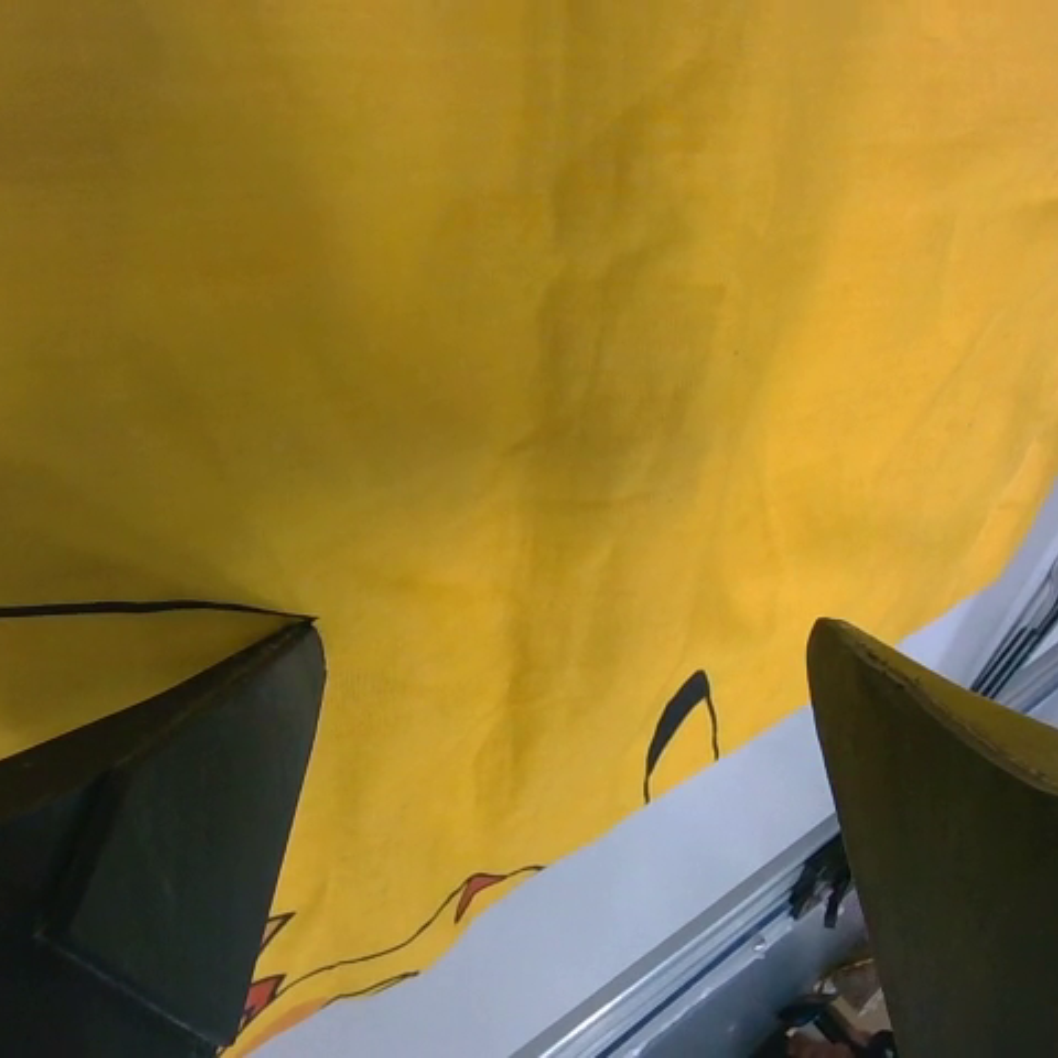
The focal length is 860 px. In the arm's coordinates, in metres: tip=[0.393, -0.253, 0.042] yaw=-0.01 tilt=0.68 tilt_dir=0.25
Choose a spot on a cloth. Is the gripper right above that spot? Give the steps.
Cloth: at (554, 347)
Spot straight below the gripper: (483, 567)
Gap right in the picture ≈ 0.017 m
Gap up in the picture ≈ 0.042 m
Picture right, in the arm's axes = (cos(yaw), sin(yaw)) = (cos(-0.01), sin(-0.01)) = (1.000, -0.010)
Picture up, in the arm's axes = (-sin(yaw), cos(yaw)) = (0.010, 1.000)
Move = gap right · picture right + gap up · picture up = 0.017 · (1.000, -0.010) + 0.042 · (0.010, 1.000) = (0.017, 0.042) m
Goal = tip + move = (0.393, -0.253) + (0.017, 0.042) = (0.410, -0.211) m
Distance to move = √(0.017² + 0.042²) = 0.045 m
Lined up (within 0.02 m)? 0.045 ≥ 0.02, so no
